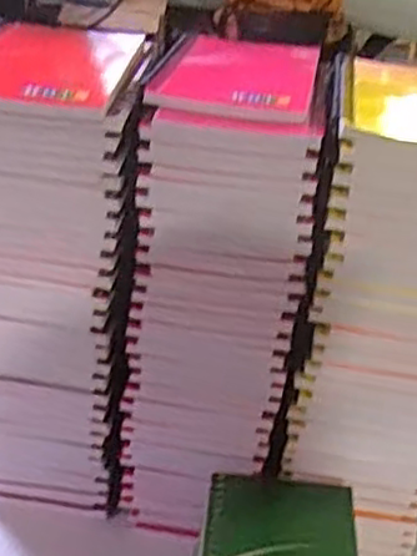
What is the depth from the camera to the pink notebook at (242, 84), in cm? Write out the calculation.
Edge pixels: (154, 72), (313, 90)
True size across the view ≈ 8.6 cm
Size in pixels = √((313 − 154)² + (90 − 72)²) = 160 px
Focal length ≈ 790 px
Depth = focal length × true size ÷ size in pixels = 790 × 8.6 ÷ 160 = 42.5 cm
